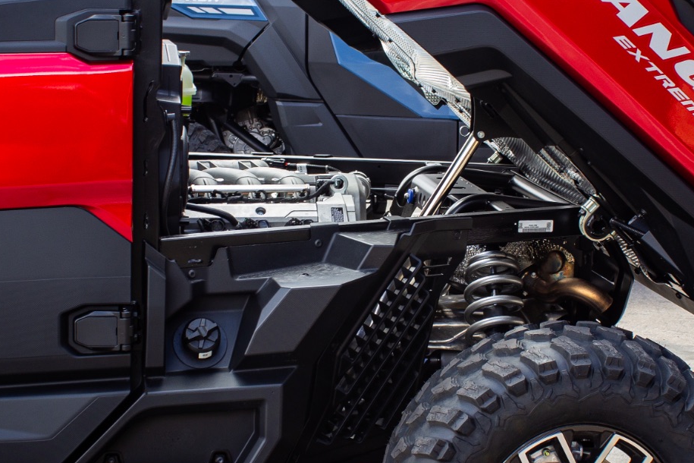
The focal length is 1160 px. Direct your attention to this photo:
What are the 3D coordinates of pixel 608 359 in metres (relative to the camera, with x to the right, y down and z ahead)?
(0.62, 0.30, 2.76)

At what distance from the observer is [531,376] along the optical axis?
2.72 m

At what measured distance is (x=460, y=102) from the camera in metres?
3.36

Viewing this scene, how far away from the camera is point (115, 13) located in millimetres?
2524

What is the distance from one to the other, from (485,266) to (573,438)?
0.63 m

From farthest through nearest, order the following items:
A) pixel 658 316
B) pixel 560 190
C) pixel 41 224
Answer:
pixel 658 316, pixel 560 190, pixel 41 224

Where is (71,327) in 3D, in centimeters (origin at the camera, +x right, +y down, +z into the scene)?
(-63, 22, 265)

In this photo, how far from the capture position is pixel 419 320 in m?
2.98

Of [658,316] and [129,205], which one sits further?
[658,316]

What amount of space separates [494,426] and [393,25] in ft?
3.17

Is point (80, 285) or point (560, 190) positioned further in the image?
point (560, 190)

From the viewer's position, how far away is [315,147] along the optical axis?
7324 mm

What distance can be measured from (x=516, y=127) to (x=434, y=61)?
0.35 m

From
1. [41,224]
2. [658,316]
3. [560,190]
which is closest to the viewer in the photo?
[41,224]

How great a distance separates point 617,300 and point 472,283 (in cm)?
61

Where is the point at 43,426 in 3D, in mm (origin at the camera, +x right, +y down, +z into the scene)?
(-693, 444, 2645)

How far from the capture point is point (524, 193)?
3.59m

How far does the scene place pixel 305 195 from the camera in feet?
12.0

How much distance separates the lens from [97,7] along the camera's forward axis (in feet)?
8.28

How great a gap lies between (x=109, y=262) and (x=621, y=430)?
1.28 meters

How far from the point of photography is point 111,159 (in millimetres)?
2566

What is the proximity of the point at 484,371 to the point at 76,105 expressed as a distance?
3.70ft

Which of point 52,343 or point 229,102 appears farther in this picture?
point 229,102
